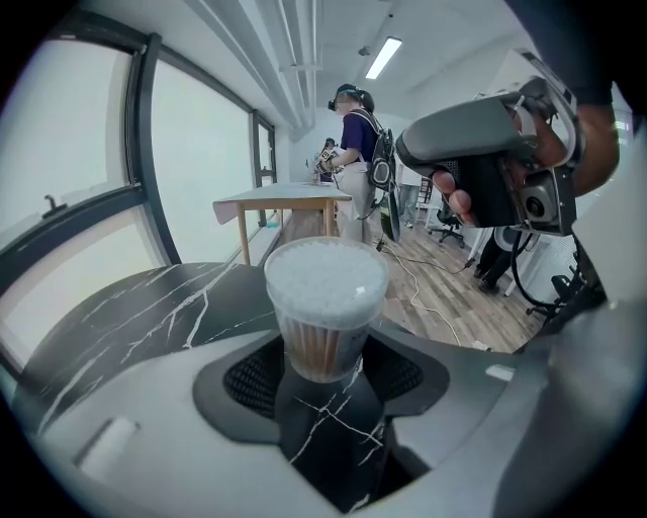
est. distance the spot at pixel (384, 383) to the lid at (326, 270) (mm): 70
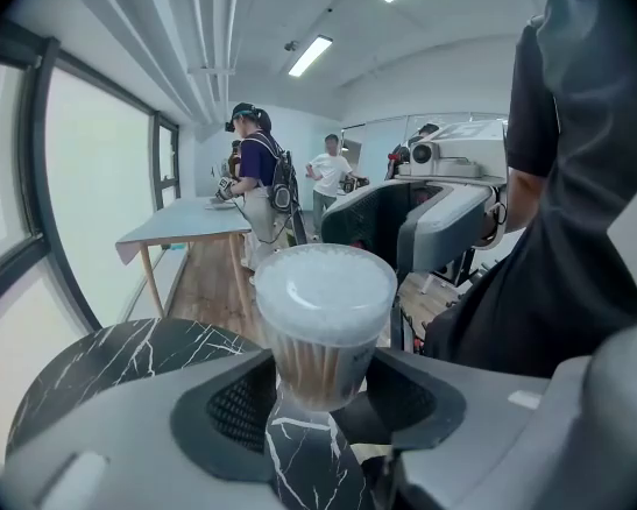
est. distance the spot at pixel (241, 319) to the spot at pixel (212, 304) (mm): 340
